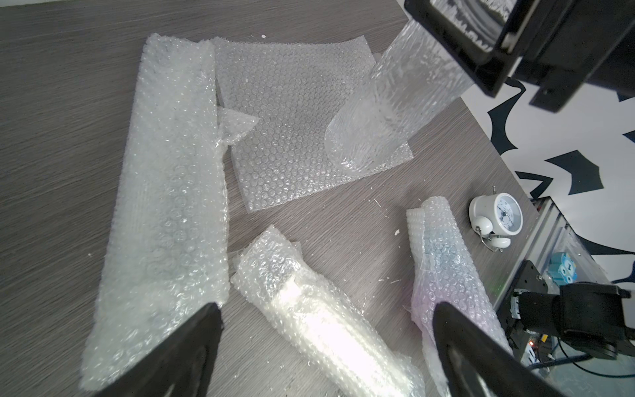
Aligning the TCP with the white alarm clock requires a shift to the right.
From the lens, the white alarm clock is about 15.7 inches away.
